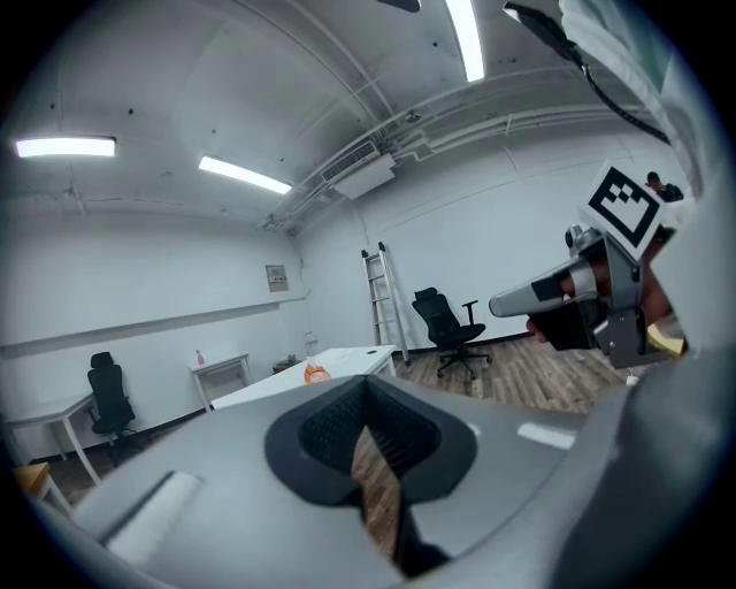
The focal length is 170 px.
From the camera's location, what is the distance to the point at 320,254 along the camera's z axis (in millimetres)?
3068

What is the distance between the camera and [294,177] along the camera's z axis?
218.2 cm

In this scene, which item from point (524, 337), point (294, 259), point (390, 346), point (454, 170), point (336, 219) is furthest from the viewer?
point (294, 259)

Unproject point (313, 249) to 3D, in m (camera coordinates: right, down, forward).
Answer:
(-0.970, -0.839, 3.140)

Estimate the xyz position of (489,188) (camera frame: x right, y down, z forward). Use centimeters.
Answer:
(157.1, -133.6, 172.0)

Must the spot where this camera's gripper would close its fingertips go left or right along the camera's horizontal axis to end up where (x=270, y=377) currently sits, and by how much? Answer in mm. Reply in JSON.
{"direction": "left", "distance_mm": 521}

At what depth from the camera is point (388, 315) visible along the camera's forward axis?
8.254 ft

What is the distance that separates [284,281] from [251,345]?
4.090 ft

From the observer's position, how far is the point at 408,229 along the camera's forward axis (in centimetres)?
228.2

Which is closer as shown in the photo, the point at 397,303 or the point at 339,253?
the point at 397,303

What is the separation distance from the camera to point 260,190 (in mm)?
2106

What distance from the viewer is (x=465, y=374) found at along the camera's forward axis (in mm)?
1468

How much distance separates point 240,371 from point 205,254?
1.73 meters

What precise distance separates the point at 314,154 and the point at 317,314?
2.60 m

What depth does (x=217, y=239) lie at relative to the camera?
206.7cm

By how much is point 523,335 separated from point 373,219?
2607 mm

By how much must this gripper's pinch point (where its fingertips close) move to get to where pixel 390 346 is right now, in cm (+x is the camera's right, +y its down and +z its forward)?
(12.9, 23.6, 80.1)

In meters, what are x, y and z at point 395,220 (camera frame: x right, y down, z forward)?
(0.431, -1.056, 2.368)

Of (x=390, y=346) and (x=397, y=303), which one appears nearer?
(x=390, y=346)

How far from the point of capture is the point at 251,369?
186.8 centimetres

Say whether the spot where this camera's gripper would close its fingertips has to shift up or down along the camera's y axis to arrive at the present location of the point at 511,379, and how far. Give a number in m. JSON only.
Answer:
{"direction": "down", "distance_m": 0.669}

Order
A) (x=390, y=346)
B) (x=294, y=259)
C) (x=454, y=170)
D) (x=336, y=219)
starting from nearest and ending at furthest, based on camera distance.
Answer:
1. (x=390, y=346)
2. (x=454, y=170)
3. (x=336, y=219)
4. (x=294, y=259)

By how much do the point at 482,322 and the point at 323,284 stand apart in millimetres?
2542

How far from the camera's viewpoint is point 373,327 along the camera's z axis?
2.39 meters

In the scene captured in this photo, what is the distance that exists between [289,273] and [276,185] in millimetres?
1690

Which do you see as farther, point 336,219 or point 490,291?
point 336,219

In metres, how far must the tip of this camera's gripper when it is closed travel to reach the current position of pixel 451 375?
1.83
